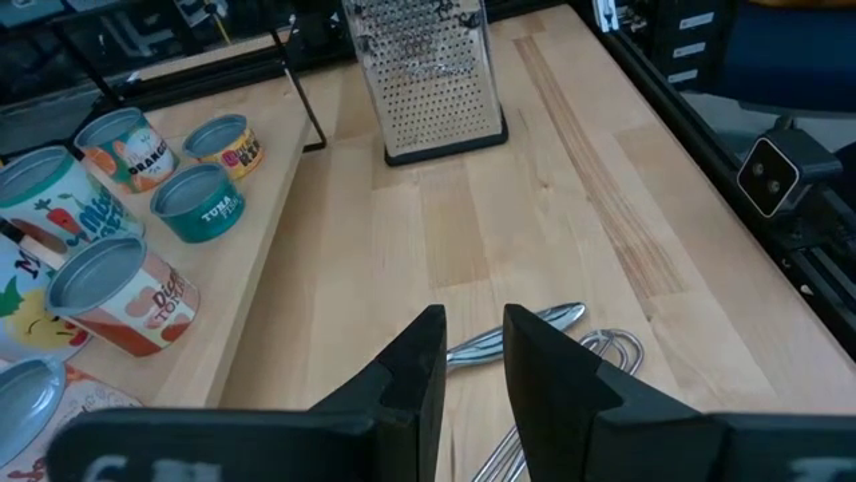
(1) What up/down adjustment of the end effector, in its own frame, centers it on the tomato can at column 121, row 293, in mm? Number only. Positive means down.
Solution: 58
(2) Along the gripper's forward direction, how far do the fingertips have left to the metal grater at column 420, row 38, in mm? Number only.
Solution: 300
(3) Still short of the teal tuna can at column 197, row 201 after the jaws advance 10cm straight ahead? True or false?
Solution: True
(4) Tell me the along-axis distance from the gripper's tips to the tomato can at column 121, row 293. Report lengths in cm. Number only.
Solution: 13.3
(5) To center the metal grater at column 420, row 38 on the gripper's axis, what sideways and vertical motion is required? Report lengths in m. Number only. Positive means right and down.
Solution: [-0.021, -0.095]
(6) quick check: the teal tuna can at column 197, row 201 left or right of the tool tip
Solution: left
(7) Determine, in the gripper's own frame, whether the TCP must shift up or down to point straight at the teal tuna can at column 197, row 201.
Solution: down
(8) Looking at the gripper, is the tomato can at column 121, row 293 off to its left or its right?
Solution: left
